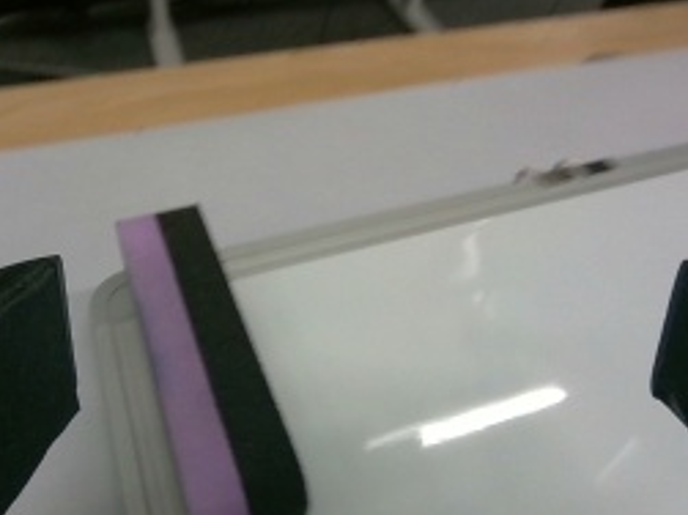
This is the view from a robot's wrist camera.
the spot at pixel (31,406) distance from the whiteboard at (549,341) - 201 mm
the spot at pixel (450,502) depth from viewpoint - 189 mm
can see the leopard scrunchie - N
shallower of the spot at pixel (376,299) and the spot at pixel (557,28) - the spot at pixel (376,299)
